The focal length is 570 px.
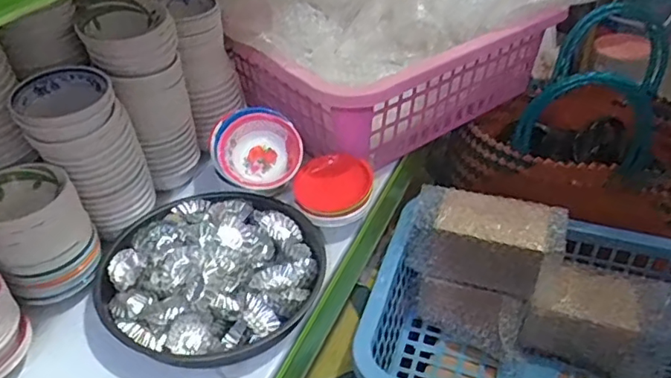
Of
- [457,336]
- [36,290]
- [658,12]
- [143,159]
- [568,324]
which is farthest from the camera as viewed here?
[658,12]

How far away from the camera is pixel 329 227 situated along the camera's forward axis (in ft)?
2.04

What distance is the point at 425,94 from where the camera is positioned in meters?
0.67

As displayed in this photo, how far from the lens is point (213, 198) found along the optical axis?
0.65 meters

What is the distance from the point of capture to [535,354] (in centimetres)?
74.7

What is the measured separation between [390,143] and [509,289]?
233 millimetres

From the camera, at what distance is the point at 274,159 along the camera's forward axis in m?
0.62

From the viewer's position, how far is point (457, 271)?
2.334ft

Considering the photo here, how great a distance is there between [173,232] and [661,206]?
588mm

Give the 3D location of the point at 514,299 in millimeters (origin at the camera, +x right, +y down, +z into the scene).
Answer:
(223, 138, 710)

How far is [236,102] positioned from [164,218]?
182 millimetres

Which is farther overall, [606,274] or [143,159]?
[606,274]

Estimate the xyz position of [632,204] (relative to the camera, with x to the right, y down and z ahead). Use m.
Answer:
(0.372, 0.020, 0.713)

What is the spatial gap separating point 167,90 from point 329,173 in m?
0.19

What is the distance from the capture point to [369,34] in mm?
730

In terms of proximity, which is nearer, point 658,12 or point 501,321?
point 501,321

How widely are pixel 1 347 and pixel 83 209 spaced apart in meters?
0.14

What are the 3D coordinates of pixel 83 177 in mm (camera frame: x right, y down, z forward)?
(-246, -11, 556)

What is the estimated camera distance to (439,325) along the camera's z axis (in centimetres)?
76.4

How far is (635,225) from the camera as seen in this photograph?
0.73 metres

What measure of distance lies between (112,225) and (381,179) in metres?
0.31

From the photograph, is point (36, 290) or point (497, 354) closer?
point (36, 290)

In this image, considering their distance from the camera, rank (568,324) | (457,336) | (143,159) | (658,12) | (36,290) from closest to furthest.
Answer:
(36,290), (143,159), (568,324), (457,336), (658,12)
